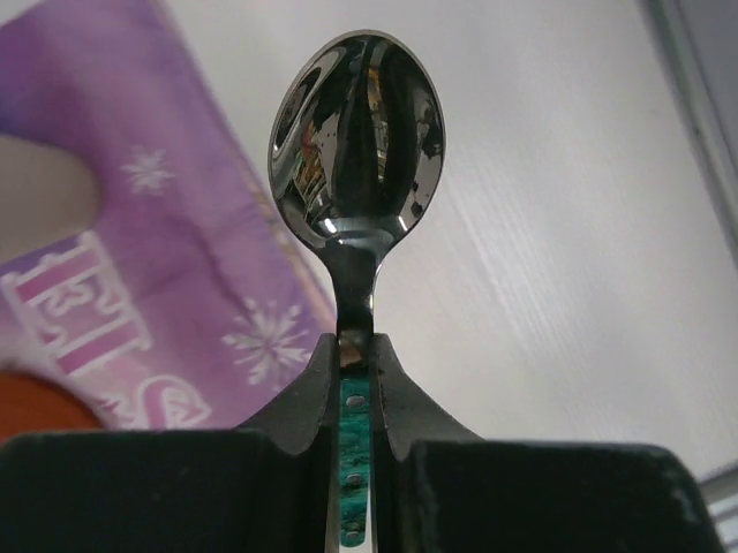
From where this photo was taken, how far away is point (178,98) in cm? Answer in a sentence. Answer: I'd say 30.4 cm.
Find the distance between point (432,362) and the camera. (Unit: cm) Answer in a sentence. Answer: I'd say 34.2 cm.
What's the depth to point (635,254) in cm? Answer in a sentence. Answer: The camera is 32.1 cm from point (635,254).
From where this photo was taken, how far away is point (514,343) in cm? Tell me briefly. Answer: Looks like 33.7 cm.
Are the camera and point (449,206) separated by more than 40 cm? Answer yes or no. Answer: No
